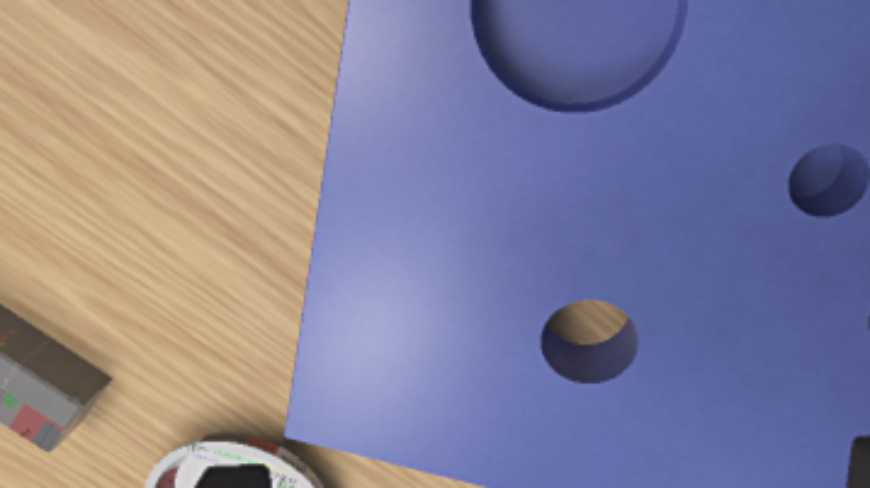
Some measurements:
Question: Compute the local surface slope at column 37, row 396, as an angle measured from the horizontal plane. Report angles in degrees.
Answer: roughly 1 degree

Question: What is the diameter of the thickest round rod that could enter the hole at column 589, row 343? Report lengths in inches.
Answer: roughly 1 inch

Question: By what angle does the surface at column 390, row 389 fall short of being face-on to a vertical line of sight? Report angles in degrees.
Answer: roughly 0 degrees

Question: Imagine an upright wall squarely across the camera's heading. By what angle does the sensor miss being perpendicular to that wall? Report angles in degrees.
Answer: roughly 26 degrees

